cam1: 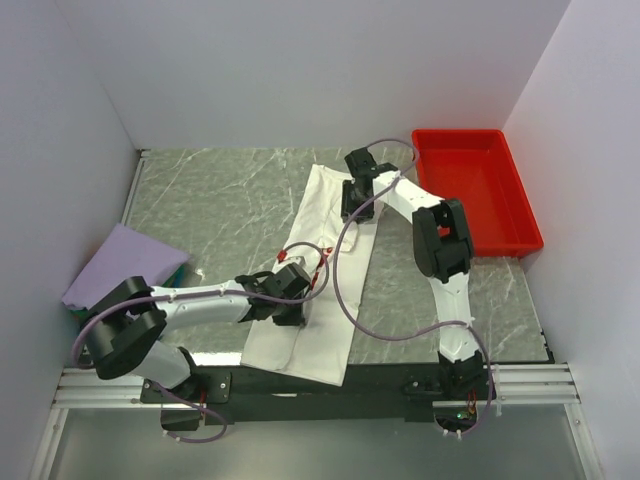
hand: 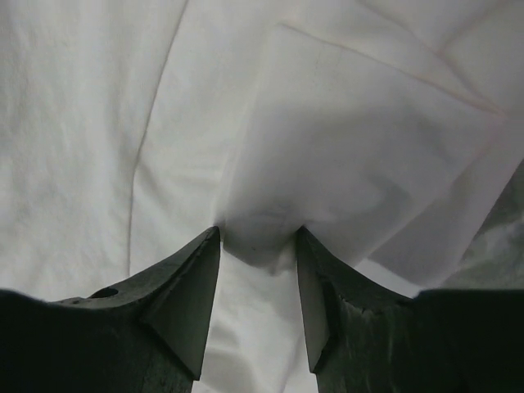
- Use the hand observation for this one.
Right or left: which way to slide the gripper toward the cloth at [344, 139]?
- Right.
